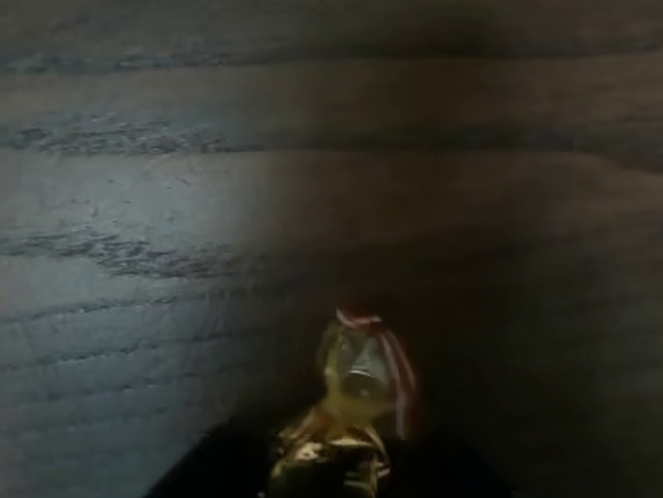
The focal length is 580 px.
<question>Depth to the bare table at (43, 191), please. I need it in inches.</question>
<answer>Its depth is about 3.8in.</answer>
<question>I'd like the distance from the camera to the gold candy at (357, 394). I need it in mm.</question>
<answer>The depth is 90mm.</answer>
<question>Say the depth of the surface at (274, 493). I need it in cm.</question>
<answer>About 8.3cm.</answer>
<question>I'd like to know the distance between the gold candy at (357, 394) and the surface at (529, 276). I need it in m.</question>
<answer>It's about 0.036m.</answer>
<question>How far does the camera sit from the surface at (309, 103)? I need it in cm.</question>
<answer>It's roughly 9.6cm from the lens.</answer>
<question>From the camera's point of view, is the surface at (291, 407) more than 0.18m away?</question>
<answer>no</answer>
